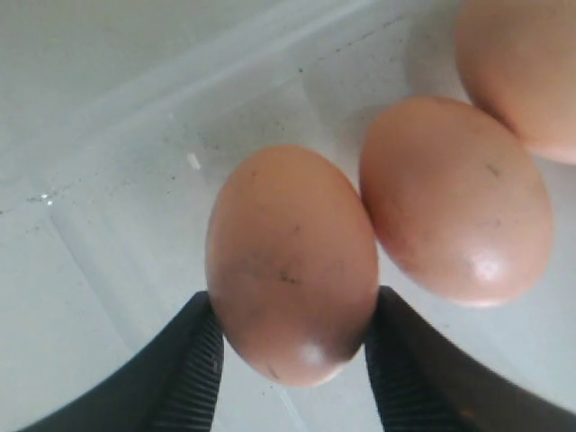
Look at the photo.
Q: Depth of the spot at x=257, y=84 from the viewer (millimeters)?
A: Somewhere near 137 mm.
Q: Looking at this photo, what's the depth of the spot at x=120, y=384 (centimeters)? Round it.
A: Maybe 7 cm.
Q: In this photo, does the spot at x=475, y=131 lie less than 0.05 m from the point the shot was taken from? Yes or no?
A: No
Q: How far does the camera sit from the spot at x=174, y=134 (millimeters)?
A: About 139 mm from the camera.
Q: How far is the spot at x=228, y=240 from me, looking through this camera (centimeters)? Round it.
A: Roughly 10 cm.
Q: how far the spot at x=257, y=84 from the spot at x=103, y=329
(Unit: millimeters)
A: That's roughly 97 mm.
